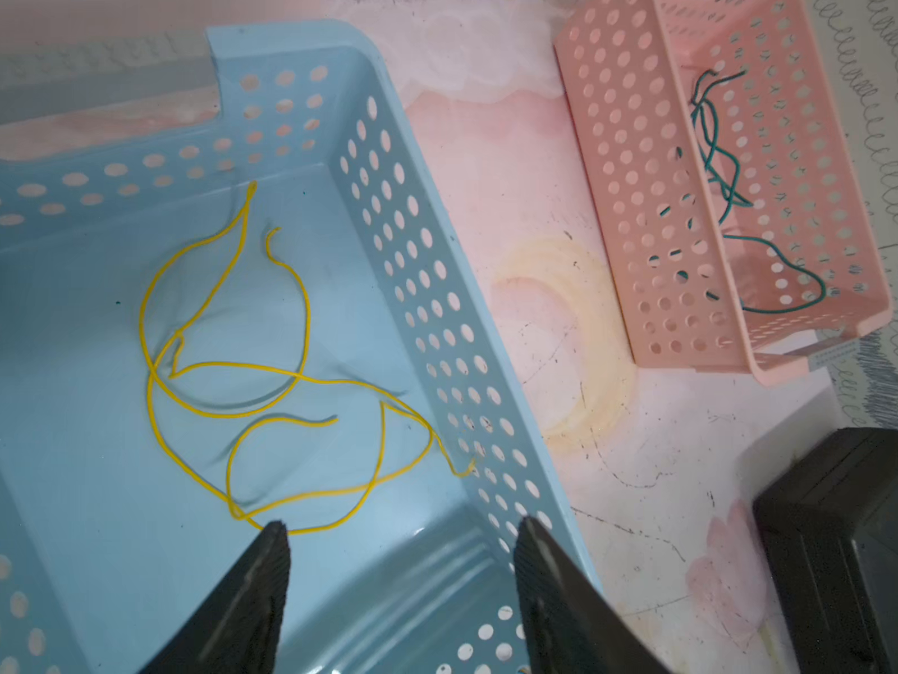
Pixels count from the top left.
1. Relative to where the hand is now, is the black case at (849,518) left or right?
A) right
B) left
A) right
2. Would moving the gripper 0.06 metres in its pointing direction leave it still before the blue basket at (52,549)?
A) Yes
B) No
B) No
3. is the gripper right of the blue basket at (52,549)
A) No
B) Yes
B) Yes
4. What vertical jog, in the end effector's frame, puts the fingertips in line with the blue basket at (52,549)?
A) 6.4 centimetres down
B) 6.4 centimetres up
A) 6.4 centimetres down
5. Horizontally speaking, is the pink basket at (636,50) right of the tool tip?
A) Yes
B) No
A) Yes
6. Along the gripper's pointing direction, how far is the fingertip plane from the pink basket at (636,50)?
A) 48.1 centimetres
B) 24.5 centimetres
B) 24.5 centimetres
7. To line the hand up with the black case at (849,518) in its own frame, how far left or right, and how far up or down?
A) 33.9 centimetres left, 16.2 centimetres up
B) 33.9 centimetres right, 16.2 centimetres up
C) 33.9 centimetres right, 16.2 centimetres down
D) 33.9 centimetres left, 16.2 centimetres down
C) 33.9 centimetres right, 16.2 centimetres down
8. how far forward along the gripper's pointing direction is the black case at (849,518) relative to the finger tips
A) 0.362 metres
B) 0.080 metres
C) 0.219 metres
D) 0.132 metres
D) 0.132 metres
